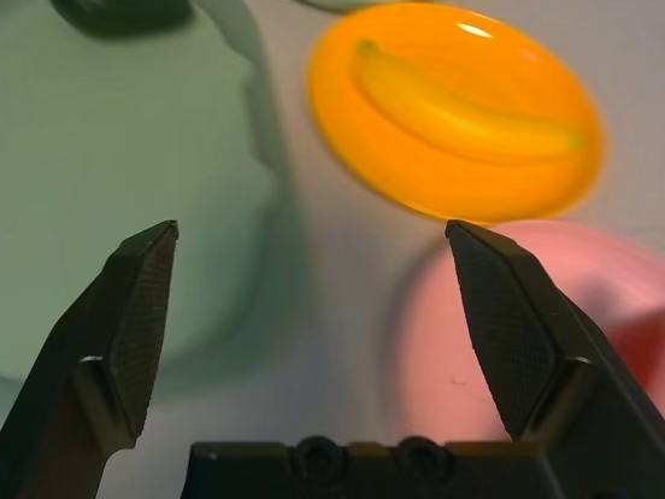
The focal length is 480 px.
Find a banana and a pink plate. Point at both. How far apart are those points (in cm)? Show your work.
Banana: pixel (457, 125), depth ≈ 29.7 cm
Pink plate: pixel (612, 276), depth ≈ 25.7 cm
Gap across the image ≈ 11.4 cm
Depth gap = 29.7 − 25.7 = 4.0 cm
Total distance = √(gap across the image² + depth gap²) = √(11.4² + 4.0²) = 12.1 cm
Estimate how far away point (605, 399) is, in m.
0.072
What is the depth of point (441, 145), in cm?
30.1
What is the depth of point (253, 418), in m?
0.219
